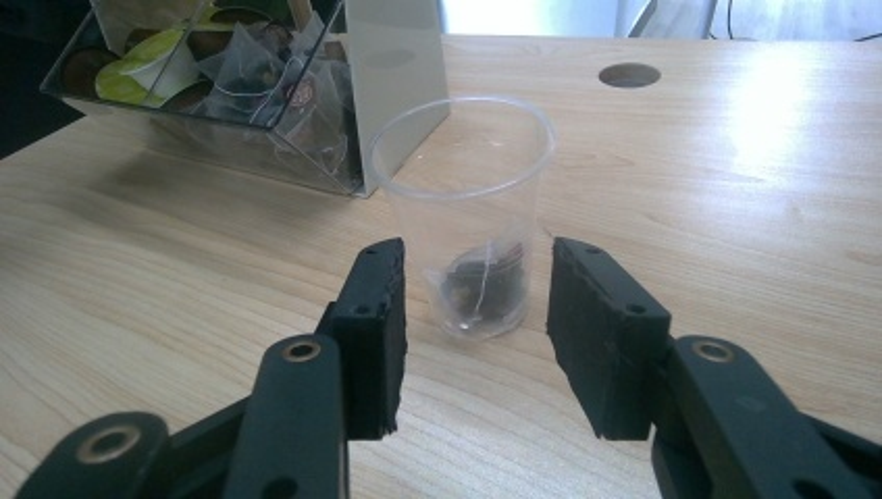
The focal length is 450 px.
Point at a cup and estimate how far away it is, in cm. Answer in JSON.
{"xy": [458, 161], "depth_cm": 19.6}
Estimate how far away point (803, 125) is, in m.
0.296
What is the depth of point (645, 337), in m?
0.073
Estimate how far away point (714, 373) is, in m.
0.064
